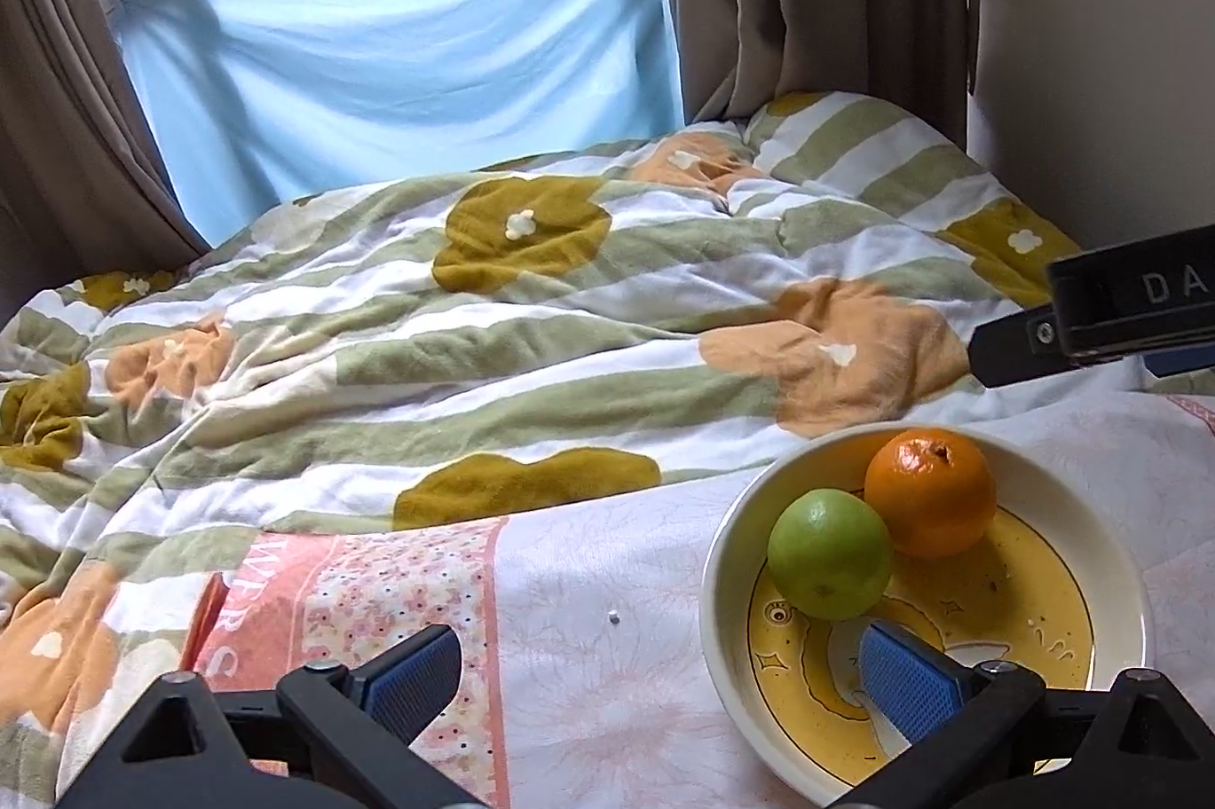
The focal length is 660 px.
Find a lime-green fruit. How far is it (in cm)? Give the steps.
Location: (830, 547)
Opposite edges: (792, 604), (869, 506)
Span in the image = sqrt((869 - 792)^2 + (604 - 506)^2) = 125 px
Physical span ≈ 5.0 cm
Distance from the camera = focal length * physical span / span in the image = 660 * 5.0 / 125 = 26.4 cm
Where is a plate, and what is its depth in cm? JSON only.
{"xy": [1047, 592], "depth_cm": 26.9}
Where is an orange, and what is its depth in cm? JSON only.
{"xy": [928, 483], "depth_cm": 26.6}
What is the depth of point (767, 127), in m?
1.050
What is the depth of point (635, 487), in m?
0.580
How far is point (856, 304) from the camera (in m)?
0.719
